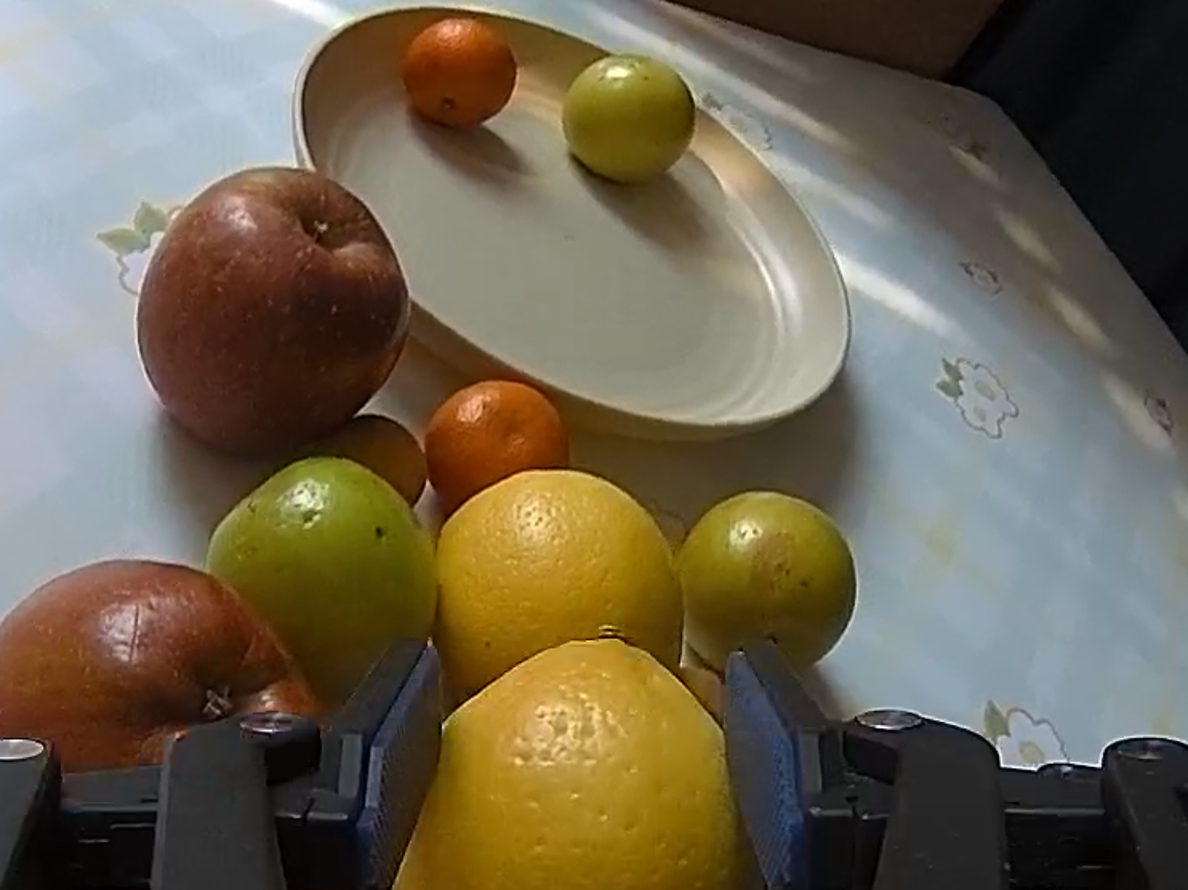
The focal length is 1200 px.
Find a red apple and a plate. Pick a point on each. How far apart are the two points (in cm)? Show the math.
Red apple: pixel (274, 304), depth ≈ 24.9 cm
Plate: pixel (682, 304), depth ≈ 40.5 cm
Gap across the image ≈ 10.1 cm
Depth gap = 40.5 - 24.9 = 15.6 cm
Total distance = sqrt(gap across the image^2 + depth gap^2) = sqrt(10.1^2 + 15.6^2) = 18.6 cm
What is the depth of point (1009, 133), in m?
0.717
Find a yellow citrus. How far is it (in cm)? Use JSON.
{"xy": [577, 868], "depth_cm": 13.8}
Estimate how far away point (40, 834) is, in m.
0.082
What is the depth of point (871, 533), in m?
0.375
